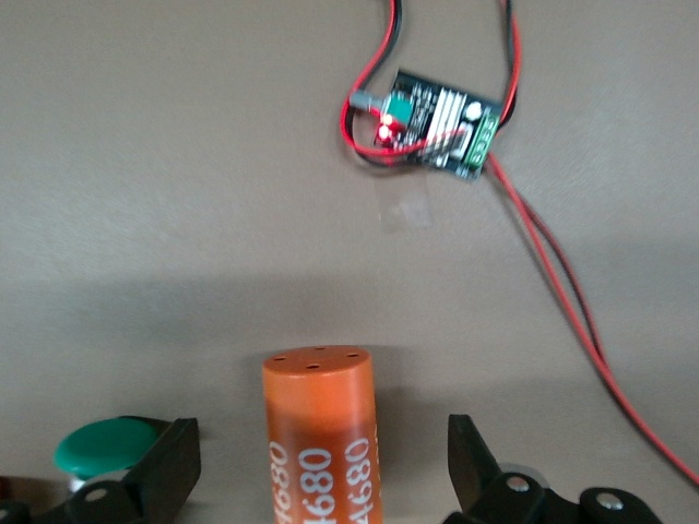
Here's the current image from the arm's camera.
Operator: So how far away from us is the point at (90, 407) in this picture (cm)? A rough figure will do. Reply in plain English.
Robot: The camera sees the point at (90, 407) at a depth of 20 cm.
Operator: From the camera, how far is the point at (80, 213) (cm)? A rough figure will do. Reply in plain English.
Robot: The camera is separated from the point at (80, 213) by 20 cm.
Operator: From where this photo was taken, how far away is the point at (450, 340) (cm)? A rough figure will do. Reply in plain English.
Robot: The estimated depth of the point at (450, 340) from the camera is 19 cm.
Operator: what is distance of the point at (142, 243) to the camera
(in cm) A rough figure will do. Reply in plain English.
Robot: The point at (142, 243) has a depth from the camera of 20 cm.
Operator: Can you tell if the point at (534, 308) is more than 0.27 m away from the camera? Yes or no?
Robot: No
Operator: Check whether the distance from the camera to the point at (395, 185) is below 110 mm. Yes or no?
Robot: No
